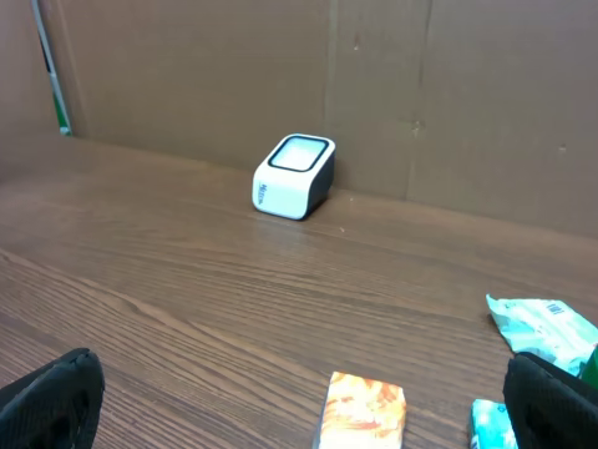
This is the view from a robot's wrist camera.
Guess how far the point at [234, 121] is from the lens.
742 mm.

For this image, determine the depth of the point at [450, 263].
469 mm.

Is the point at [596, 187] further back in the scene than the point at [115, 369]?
Yes.

